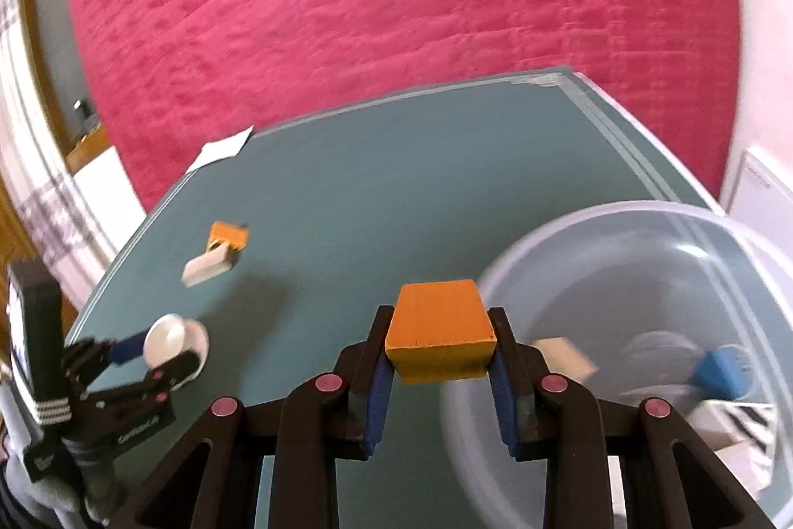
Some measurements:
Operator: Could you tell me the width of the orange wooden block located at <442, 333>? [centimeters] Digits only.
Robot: 3.0
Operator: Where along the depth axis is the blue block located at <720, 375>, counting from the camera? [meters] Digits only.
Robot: 0.116
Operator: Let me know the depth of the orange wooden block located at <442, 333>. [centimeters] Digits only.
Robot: 9.6
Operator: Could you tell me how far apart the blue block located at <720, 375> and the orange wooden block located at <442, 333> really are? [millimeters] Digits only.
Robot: 143
